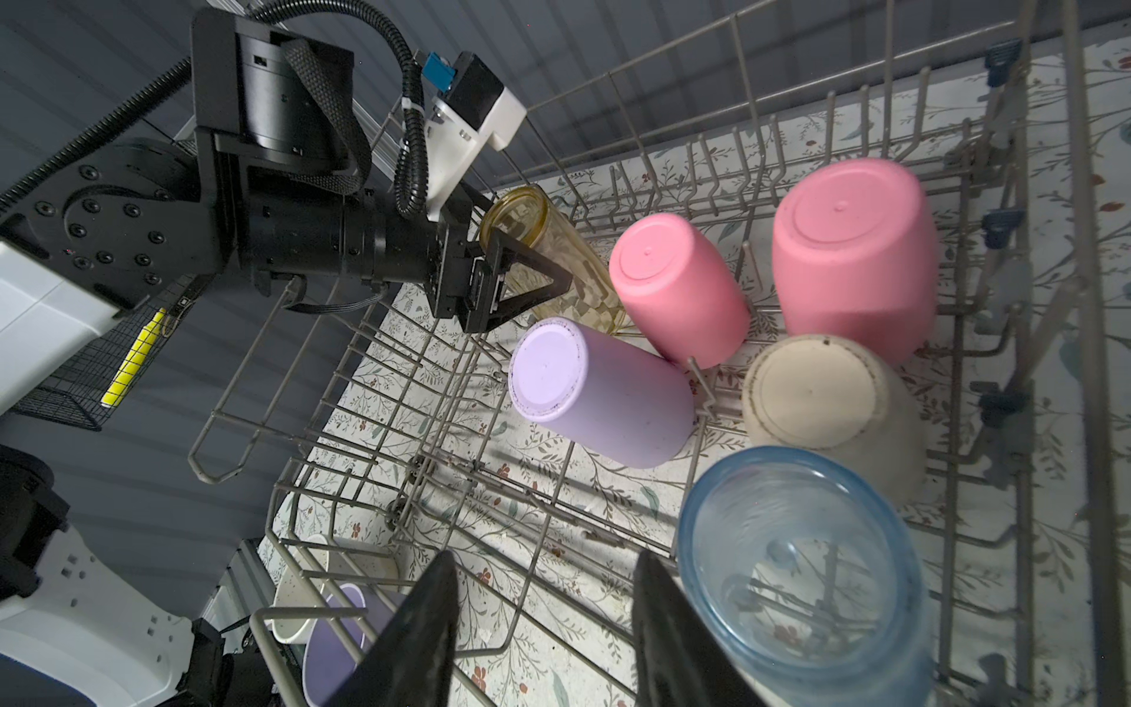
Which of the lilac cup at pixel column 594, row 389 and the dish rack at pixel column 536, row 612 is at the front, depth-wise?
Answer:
The lilac cup is nearer.
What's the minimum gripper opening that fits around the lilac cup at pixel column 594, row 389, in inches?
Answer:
Around 2.6 inches, I'd say.
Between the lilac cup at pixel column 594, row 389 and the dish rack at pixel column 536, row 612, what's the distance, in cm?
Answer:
Somewhere around 23.2 centimetres.
